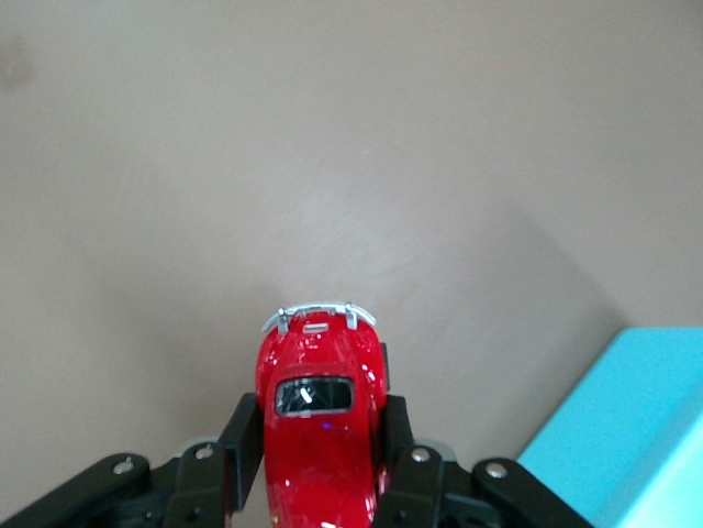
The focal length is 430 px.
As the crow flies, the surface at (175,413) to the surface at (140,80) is 8.4 in.
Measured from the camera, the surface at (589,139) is 12.1 in away.
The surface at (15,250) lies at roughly 10.2 in from the camera.
